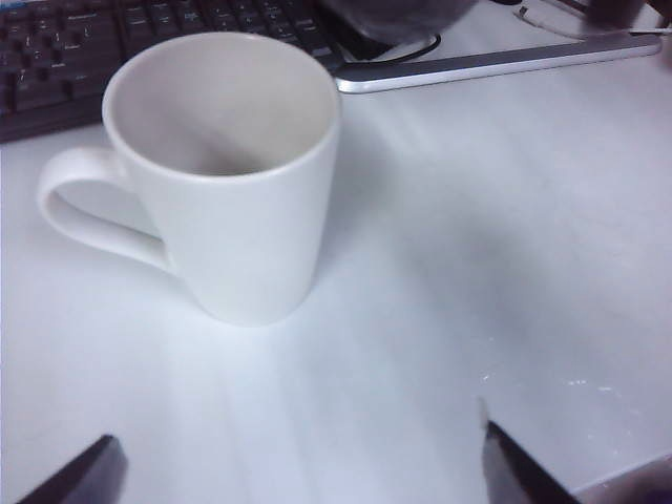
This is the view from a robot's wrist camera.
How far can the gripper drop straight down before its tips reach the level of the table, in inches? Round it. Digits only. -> 5
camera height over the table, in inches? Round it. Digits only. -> 9
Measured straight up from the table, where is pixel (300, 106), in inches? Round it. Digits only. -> 4
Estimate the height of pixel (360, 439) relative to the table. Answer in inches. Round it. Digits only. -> 0
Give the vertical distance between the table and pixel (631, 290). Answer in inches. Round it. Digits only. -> 0
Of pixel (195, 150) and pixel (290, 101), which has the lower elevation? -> pixel (195, 150)
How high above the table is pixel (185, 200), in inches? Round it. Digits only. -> 4
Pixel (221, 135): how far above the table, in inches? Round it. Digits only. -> 3
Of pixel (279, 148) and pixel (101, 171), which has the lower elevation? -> pixel (279, 148)
